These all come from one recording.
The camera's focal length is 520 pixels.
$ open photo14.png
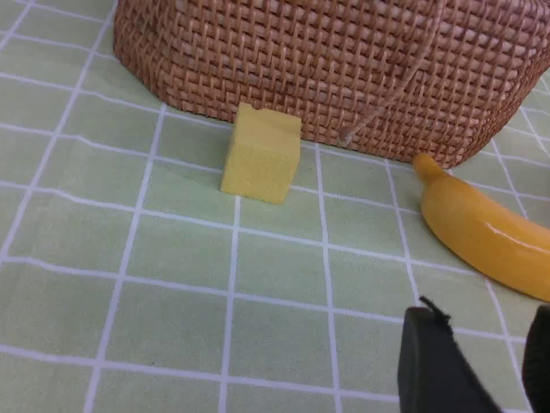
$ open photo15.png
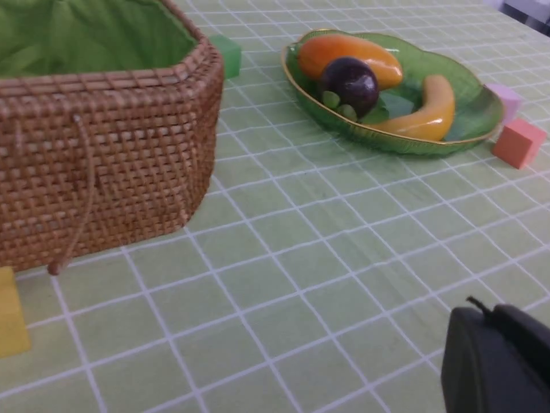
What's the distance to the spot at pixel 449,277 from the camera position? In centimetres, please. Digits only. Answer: 41.3
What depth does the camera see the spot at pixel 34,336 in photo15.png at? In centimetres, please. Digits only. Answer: 30.2
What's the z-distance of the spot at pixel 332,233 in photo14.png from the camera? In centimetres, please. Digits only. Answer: 28.5
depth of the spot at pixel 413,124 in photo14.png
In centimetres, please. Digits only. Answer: 30.7
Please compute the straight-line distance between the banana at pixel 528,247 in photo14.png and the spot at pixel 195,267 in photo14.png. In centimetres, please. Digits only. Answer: 17.1
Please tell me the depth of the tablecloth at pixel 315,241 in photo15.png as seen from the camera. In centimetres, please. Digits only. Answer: 41.5
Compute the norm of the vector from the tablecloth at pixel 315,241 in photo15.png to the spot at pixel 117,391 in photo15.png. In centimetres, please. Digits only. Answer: 19.1
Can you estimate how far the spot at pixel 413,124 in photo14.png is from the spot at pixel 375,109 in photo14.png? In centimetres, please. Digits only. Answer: 2.7
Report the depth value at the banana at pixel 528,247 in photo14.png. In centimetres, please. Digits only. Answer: 26.8
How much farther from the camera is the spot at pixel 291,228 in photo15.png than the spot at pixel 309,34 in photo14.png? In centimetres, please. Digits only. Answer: 15.2
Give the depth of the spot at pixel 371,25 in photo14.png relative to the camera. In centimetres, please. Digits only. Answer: 26.6
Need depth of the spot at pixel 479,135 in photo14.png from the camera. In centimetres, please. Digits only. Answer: 31.7
